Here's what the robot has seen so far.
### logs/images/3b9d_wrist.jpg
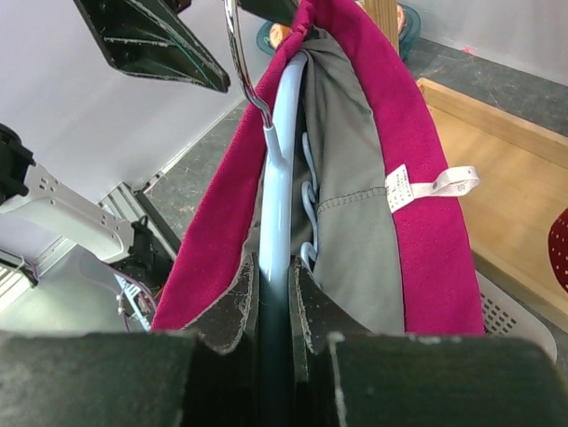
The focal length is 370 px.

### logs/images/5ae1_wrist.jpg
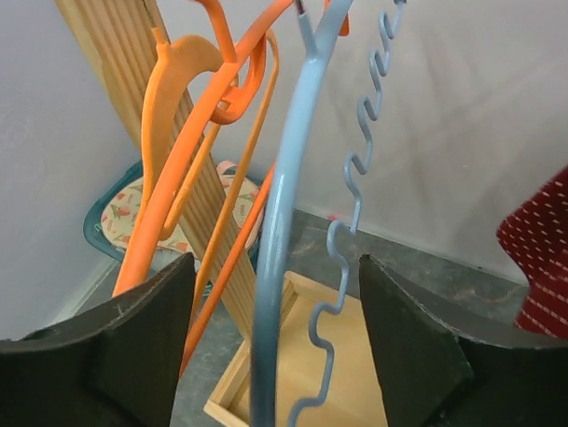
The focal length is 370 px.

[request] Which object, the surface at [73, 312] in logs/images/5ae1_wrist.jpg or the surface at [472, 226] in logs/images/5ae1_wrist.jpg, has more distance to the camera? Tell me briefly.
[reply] The surface at [73, 312] in logs/images/5ae1_wrist.jpg, I'd say.
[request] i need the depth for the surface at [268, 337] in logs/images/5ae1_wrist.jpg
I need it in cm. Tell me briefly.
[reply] I'd say 13 centimeters.
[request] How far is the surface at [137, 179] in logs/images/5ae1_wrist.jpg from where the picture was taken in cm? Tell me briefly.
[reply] It's about 74 centimeters away.
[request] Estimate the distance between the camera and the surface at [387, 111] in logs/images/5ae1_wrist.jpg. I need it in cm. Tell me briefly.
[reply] It's roughly 49 centimeters from the lens.
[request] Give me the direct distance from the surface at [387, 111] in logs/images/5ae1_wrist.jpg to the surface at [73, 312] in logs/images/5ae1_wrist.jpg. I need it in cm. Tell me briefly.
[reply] Approximately 65 centimeters.
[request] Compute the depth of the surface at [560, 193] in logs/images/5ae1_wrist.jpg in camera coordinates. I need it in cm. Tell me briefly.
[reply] Approximately 30 centimeters.
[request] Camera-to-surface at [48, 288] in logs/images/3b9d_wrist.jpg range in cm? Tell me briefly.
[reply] The depth is 82 centimeters.
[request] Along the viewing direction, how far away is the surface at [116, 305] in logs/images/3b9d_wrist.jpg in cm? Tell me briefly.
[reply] It's roughly 74 centimeters from the lens.
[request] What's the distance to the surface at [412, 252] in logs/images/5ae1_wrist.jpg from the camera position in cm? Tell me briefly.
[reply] About 65 centimeters.
